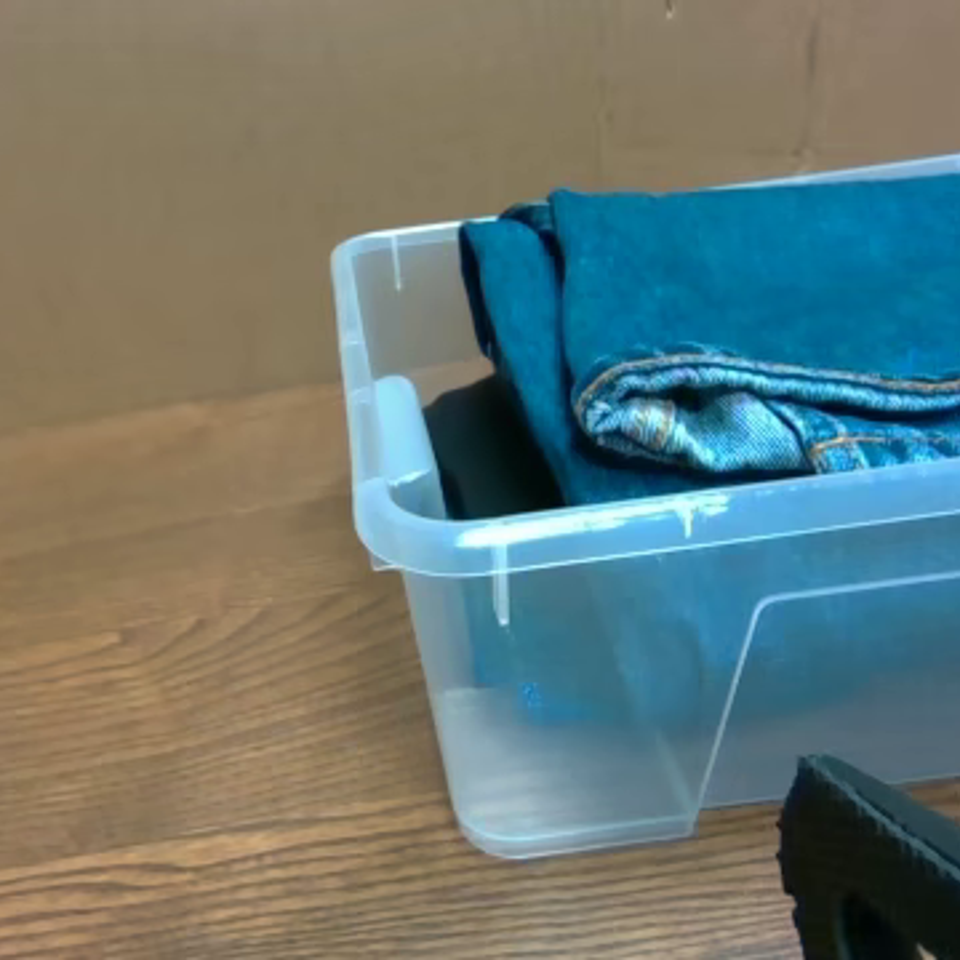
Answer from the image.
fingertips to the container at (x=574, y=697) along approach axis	0.112 m
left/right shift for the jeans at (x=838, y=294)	right: 0.161 m
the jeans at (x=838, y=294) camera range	0.291 m
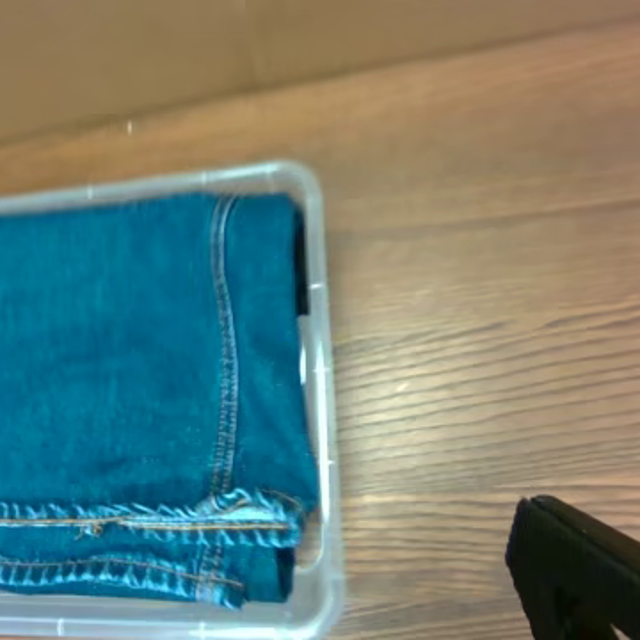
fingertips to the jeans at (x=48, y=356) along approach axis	0.255 m
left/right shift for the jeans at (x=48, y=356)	left: 0.125 m
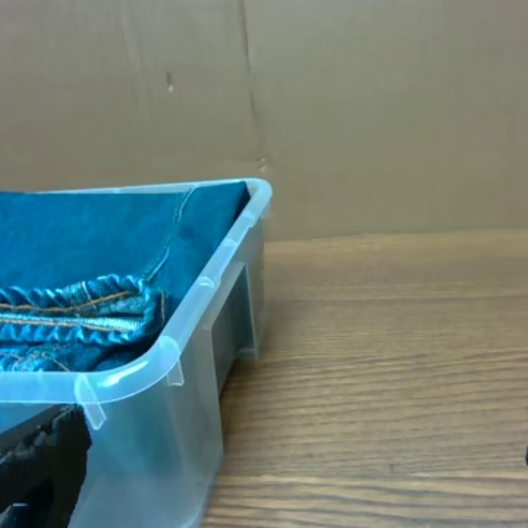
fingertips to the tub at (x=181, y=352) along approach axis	0.108 m
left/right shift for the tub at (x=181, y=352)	left: 0.059 m
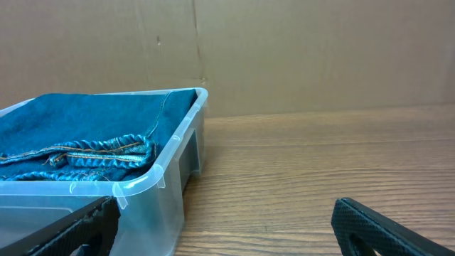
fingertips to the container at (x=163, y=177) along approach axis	0.116 m
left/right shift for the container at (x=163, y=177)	left: 0.062 m
